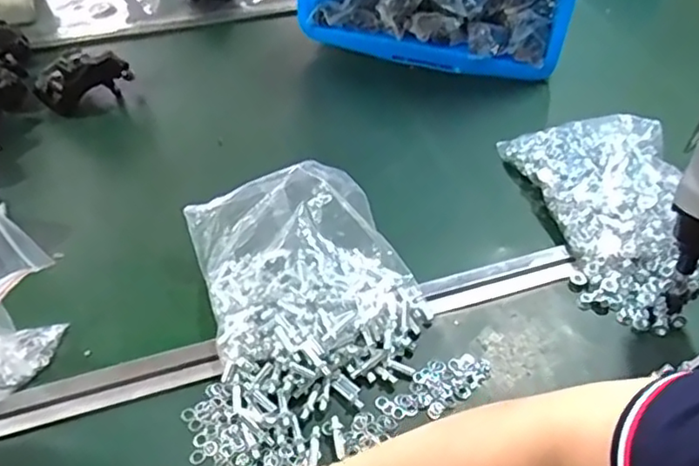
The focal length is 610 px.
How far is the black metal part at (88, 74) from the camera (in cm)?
79.6
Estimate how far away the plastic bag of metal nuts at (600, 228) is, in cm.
67.7
